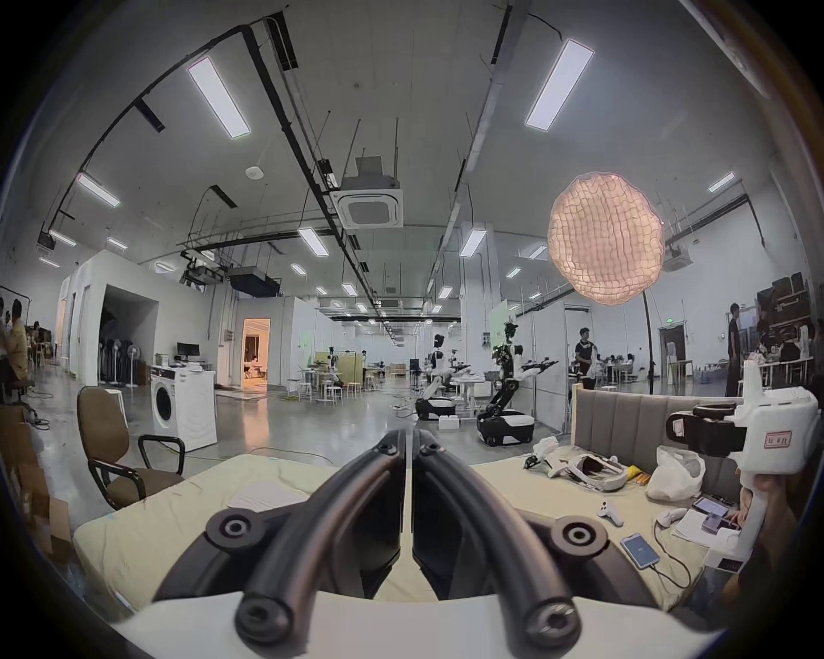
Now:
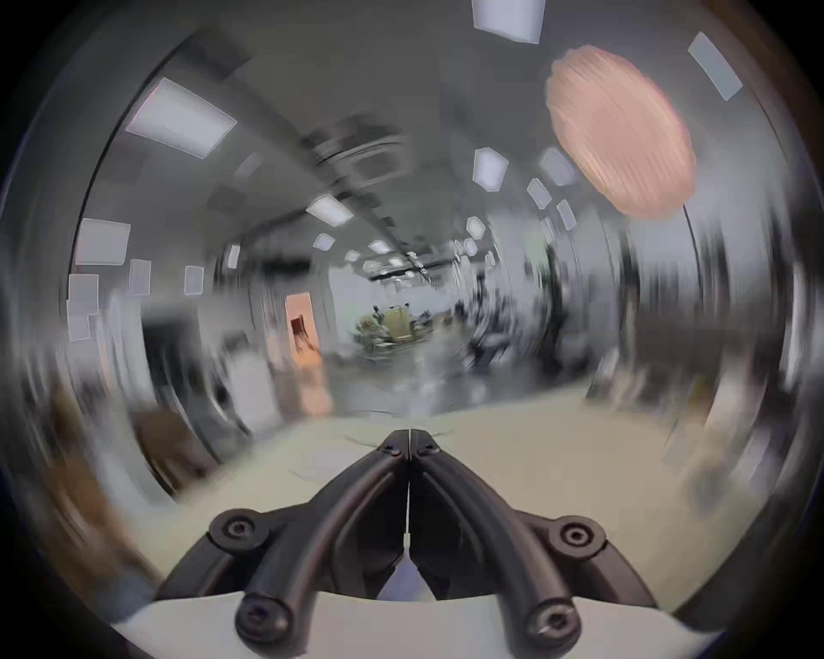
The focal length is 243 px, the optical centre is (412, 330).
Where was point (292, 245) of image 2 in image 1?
[266, 265]
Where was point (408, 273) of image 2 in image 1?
[371, 321]
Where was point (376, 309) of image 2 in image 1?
[332, 350]
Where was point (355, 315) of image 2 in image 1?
[310, 352]
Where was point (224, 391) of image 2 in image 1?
[166, 394]
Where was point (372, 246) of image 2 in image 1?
[343, 286]
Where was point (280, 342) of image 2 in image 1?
[231, 360]
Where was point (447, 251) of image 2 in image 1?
[413, 308]
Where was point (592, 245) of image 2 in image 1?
[551, 323]
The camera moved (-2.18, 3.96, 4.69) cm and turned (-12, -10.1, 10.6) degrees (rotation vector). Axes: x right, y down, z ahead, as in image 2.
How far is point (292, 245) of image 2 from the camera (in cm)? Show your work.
Same point in image 1: (266, 265)
Lens distortion: too large to triangulate
Depth by eye ≈ 708.5 cm
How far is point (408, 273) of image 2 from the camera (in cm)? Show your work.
Same point in image 1: (371, 321)
Lens distortion: small
With the camera's turn undone = (371, 321) rotated by (12, 10.1, -10.6) degrees = (408, 273)
Disparity in x = 408 − 408 = 0 px, too small to triangulate
Depth by eye ≈ 770.1 cm
